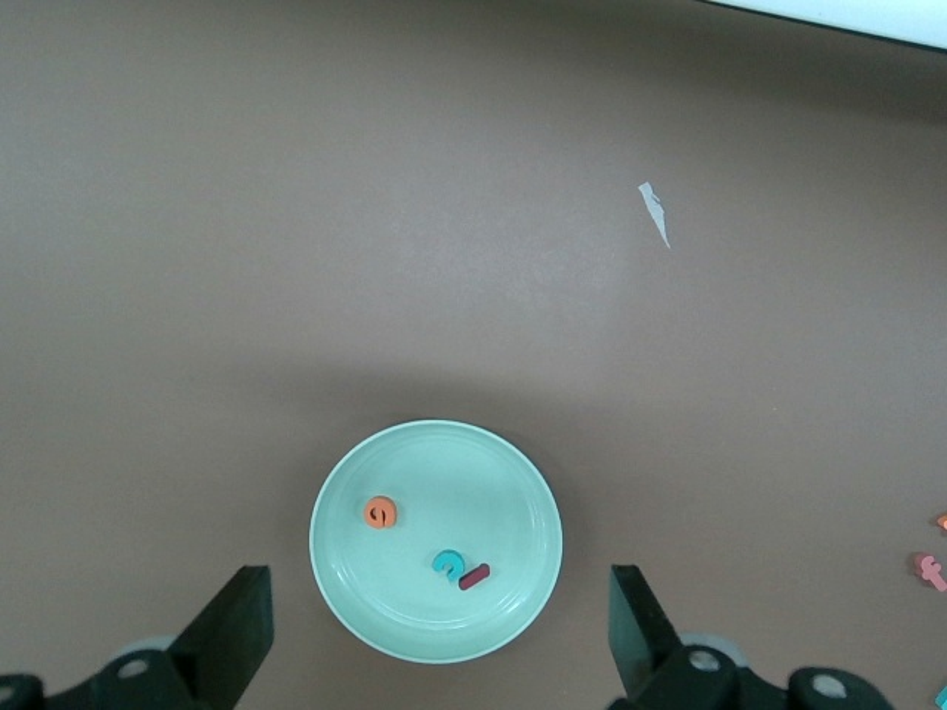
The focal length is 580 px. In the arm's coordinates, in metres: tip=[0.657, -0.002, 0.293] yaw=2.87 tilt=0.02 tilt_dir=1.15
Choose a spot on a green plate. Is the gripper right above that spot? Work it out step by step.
Green plate: pixel (468, 494)
Where the gripper would land: (467, 396)
Error right in the picture ≈ -0.001 m
Error up in the picture ≈ -0.078 m
Picture right, in the arm's axes = (cos(yaw), sin(yaw)) = (cos(2.87), sin(2.87)) = (-0.963, 0.268)
Picture up, in the arm's axes = (-sin(yaw), cos(yaw)) = (-0.268, -0.963)
Move = error right × picture right + error up × picture up = -0.001 × (-0.963, 0.268) + (-0.078) × (-0.268, -0.963) = (0.022, 0.075) m
New position = tip + move = (0.657, -0.002) + (0.022, 0.075) = (0.679, 0.073) m
Distance to move = √(0.022² + 0.075²) = 0.078 m
Lined up (within 0.02 m)? 0.078 ≥ 0.02, so no
